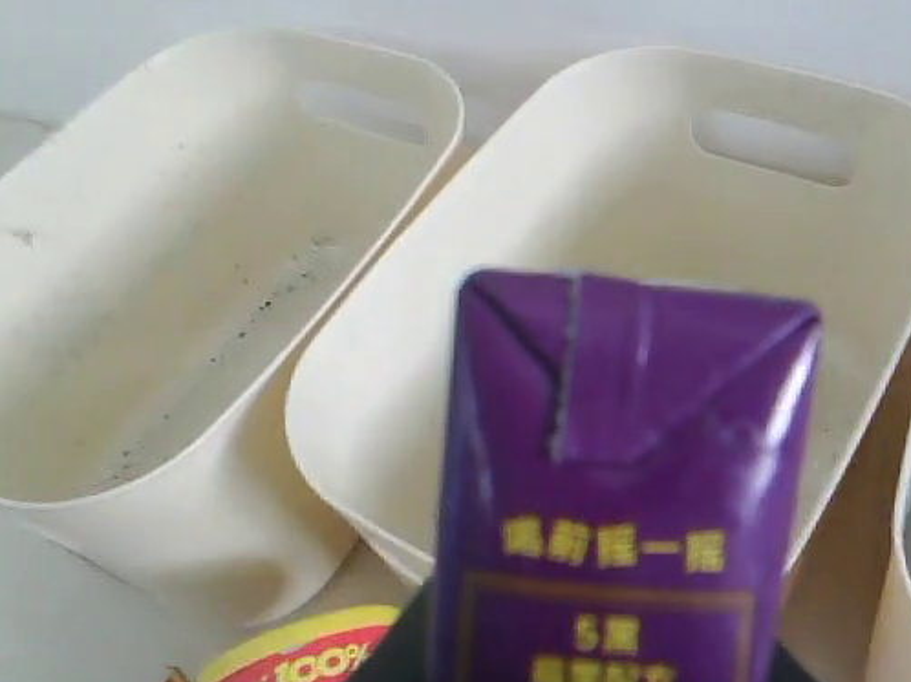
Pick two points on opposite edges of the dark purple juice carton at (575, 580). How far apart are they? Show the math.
Physical span ≈ 2.8 cm
Edges: (436, 567), (778, 600)
Span in pixels = √((778 − 436)² + (600 − 567)²) = 344 px
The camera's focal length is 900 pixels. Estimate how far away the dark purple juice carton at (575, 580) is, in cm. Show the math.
Depth = focal length × physical span / span in pixels = 900 × 2.8 / 344 = 7.3 cm
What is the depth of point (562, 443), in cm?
7.1
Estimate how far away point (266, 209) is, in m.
0.516
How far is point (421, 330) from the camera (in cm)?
36.1
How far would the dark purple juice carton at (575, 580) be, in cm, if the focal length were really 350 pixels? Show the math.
Depth = focal length × physical span / span in pixels = 350 × 2.8 / 344 = 2.8 cm
